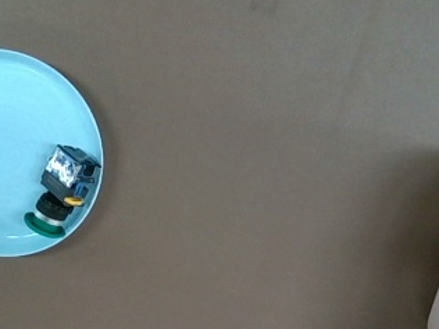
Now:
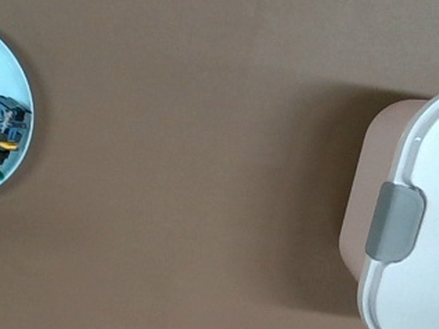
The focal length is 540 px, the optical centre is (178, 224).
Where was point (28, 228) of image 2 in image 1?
[85, 287]
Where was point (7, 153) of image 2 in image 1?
[71, 209]
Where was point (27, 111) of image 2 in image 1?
[96, 165]
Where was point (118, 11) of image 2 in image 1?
[202, 63]
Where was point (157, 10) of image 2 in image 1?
[244, 63]
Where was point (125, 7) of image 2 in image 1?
[210, 59]
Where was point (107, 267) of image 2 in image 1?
out of view
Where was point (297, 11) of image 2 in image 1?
[398, 71]
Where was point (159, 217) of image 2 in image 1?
[228, 284]
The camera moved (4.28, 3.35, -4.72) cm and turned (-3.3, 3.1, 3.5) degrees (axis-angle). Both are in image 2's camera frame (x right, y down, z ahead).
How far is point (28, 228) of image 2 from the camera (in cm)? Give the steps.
Same point in image 1: (85, 287)
Lens distortion: small
With the camera's turn undone = (85, 287) rotated by (3.3, -3.1, -3.5) degrees = (58, 263)
Shift in y = 263 − 228 = 35 px
Pixels from centre = 263 − 224 = 39 px
Depth = (focal length × move down − pixels from centre × move ahead) ÷ shift = (540 × 3.35 − 39 × (-4.72)) ÷ 35 = (1809 − (-184.08)) ÷ 35 = 1993.08 ÷ 35 = 56.9 cm
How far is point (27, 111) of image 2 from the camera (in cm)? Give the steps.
Same point in image 1: (96, 165)
Lens distortion: small
With the camera's turn undone = (96, 165) rotated by (3.3, -3.1, -3.5) degrees = (61, 139)
Shift in x = 61 − 27 = 34 px
Pixels from centre = 61 − 178 = -117 px
Depth = (focal length × move right − pixels from centre × move ahead) ÷ shift = (540 × 4.28 − (-117) × (-4.72)) ÷ 34 = (2311.2 − 552.24) ÷ 34 = 1758.96 ÷ 34 = 51.7 cm
